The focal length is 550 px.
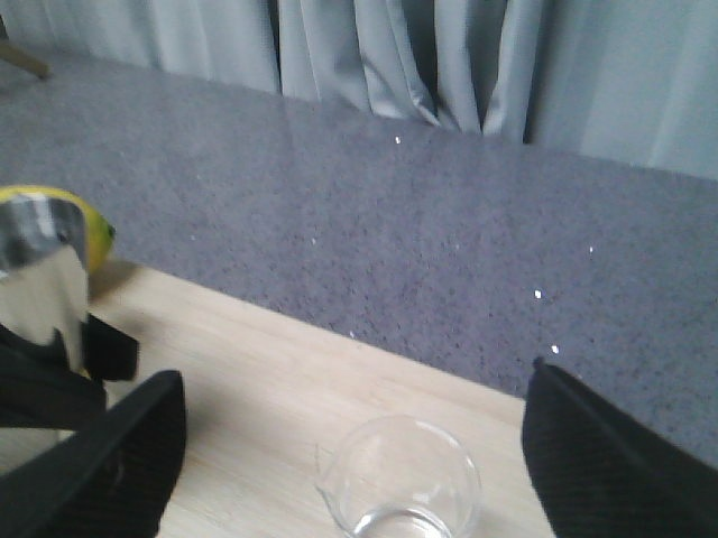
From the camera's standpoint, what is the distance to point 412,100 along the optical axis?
1.855 ft

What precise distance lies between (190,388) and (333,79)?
416mm

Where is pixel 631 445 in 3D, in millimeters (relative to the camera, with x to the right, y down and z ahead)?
(40, 28, 84)

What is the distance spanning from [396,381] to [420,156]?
291 mm

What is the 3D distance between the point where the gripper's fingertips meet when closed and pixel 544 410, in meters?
0.036

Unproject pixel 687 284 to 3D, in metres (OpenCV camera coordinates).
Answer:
(0.218, 0.018, 0.373)

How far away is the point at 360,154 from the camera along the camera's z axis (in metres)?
0.530

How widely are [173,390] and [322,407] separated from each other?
6.80 inches

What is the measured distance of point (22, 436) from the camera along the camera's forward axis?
263 millimetres

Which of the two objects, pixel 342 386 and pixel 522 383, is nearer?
pixel 342 386

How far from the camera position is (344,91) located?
0.609 m

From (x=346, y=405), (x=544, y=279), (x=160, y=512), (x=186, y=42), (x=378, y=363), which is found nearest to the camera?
(x=160, y=512)

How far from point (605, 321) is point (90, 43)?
0.747 metres

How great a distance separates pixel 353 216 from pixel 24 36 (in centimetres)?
68.7

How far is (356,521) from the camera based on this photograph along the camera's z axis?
0.211 m

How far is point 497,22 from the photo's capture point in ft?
1.650

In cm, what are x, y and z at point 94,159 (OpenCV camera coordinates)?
(-25.7, -9.4, 53.1)

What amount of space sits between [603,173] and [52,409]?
1.502 feet

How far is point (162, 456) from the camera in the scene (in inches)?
4.07

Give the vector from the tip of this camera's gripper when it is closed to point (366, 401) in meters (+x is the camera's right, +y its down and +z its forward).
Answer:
(0.001, 0.040, 0.157)

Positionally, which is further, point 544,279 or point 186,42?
point 186,42

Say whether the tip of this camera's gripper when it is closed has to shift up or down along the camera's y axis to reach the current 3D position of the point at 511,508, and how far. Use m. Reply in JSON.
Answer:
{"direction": "down", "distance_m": 0.073}

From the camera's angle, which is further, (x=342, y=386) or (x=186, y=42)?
(x=186, y=42)

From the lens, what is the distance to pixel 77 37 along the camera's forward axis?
764 mm

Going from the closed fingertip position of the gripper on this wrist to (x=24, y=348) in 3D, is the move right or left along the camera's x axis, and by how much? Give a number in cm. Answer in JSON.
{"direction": "left", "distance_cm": 11.5}

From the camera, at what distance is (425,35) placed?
0.531 meters

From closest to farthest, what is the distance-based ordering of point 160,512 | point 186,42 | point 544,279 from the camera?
point 160,512 → point 544,279 → point 186,42
